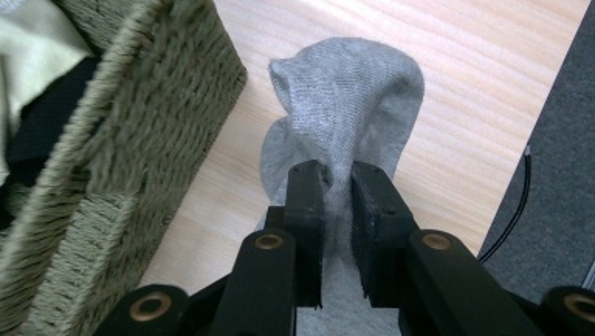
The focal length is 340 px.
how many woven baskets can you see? just one
Checking: how far is pixel <20, 137> from the grey sock at <349, 106>? They're about 19.4 cm apart.
Who's farther from the camera here, pixel <536, 198> or pixel <20, 137>? The more distant is pixel <536, 198>.
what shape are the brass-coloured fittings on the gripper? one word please round
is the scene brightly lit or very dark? fairly brightly lit
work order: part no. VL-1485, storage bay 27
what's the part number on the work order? VL-1485
